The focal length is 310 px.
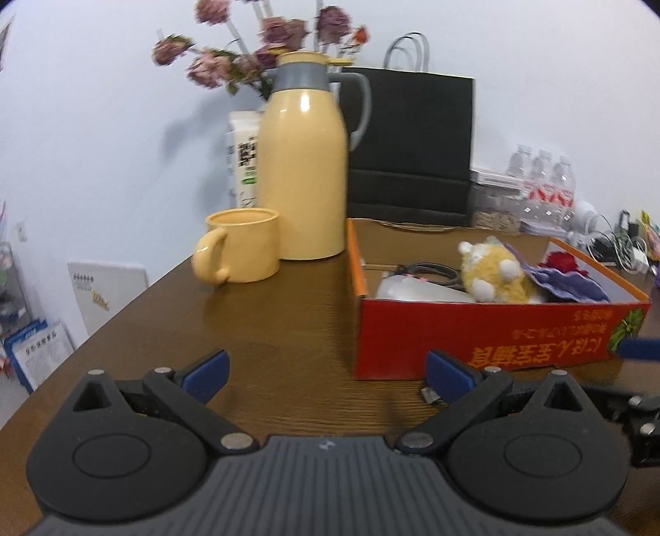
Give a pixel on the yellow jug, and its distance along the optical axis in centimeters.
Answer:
[306,165], 40.0 centimeters

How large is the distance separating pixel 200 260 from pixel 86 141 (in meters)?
0.81

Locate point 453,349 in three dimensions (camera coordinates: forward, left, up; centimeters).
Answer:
(20.3, -9.0, -5.3)

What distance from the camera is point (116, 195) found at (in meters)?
0.72

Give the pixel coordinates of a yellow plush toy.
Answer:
[493,274]

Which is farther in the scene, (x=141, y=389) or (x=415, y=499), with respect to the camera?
(x=141, y=389)

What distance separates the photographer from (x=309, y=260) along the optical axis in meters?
0.45

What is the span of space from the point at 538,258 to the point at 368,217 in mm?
312

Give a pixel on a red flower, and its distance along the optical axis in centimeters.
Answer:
(564, 261), 24.6 centimeters

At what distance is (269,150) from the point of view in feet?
1.30

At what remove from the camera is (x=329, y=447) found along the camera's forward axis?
0.06m

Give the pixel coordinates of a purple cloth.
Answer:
[564, 285]

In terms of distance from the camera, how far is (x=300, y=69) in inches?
14.46

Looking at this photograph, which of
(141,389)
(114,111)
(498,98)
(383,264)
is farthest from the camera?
(114,111)

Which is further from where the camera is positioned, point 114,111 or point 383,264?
point 114,111

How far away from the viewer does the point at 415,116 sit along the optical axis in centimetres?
48.7

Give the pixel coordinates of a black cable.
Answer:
[428, 272]

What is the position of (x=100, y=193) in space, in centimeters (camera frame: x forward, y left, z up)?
(72.7, 69.6, 24.9)

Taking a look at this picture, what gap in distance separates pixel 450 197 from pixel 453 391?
49.0 cm

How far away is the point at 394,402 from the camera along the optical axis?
0.661 ft

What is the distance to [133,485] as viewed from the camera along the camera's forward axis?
3.8 centimetres

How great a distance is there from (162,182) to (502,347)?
2.655 feet
